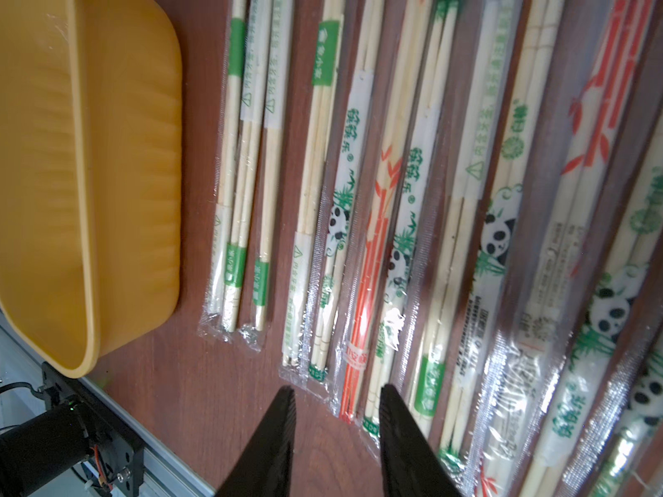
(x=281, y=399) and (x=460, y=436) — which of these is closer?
(x=281, y=399)

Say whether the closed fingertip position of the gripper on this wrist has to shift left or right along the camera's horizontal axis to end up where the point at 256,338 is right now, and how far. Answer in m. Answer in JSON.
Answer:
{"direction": "left", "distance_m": 0.054}

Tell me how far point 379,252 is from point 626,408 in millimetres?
107

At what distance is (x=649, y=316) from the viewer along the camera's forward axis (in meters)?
0.09

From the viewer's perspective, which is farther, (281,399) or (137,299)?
(137,299)

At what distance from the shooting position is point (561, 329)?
0.346ft

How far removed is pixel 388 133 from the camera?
0.13 metres

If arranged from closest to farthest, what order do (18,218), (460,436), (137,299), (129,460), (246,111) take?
(460,436) < (246,111) < (137,299) < (18,218) < (129,460)

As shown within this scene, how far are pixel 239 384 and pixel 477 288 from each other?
176 mm

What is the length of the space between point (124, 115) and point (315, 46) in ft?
0.35

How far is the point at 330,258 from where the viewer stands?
15.0cm

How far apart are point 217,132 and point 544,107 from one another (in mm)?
175

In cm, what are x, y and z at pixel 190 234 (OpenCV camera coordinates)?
(-10.2, -1.0, 20.8)

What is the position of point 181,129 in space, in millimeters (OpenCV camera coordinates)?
(-99, -74, 189)

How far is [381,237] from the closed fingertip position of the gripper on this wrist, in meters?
0.07

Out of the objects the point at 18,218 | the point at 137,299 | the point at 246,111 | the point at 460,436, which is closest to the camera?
the point at 460,436

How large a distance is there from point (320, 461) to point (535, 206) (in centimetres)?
18.2

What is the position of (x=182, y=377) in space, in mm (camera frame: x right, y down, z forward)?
(-125, 101, 241)

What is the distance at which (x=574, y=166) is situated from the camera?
9.7 cm

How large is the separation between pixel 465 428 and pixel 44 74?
14.30 inches

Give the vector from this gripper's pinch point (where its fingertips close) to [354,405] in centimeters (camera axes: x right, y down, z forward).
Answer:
(0.8, 3.2, 6.0)

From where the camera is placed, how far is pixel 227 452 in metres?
0.23

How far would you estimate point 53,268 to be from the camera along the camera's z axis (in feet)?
0.83

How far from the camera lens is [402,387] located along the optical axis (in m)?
0.14

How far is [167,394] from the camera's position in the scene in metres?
0.26

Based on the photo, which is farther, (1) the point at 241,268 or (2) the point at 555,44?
(1) the point at 241,268

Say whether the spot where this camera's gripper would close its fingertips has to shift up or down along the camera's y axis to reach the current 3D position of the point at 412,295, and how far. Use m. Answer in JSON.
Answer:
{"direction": "up", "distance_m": 0.029}
